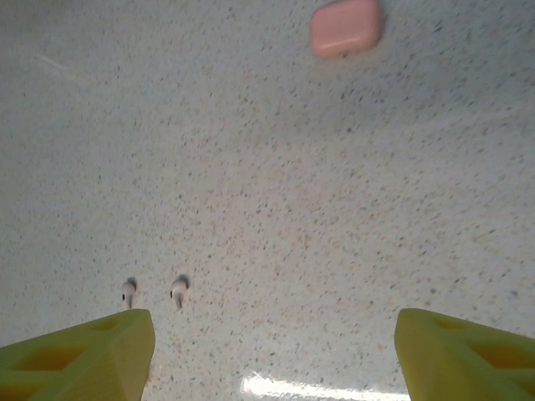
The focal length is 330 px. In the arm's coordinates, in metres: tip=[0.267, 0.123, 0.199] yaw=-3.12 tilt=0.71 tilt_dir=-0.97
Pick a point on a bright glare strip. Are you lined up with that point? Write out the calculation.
Bright glare strip: pixel (257, 384)
Where the gripper would land, going straight down: (374, 271)
Error right in the image ≈ -0.109 m
Error up in the image ≈ -0.107 m
Image right, in the arm's axes = (cos(yaw), sin(yaw)) = (cos(-3.12), sin(-3.12)) = (-1.000, -0.022)
Image up, in the arm's axes = (-sin(yaw), cos(yaw)) = (0.022, -1.000)
Move = error right × image right + error up × image up = -0.109 × (-1.000, -0.022) + (-0.107) × (0.022, -1.000) = (0.107, 0.109) m
Goal = tip + move = (0.267, 0.123) + (0.107, 0.109) = (0.374, 0.232) m
Length of the move = √(0.107² + 0.109²) = 0.153 m
Lined up (within 0.02 m)? 0.153 ≥ 0.02, so no
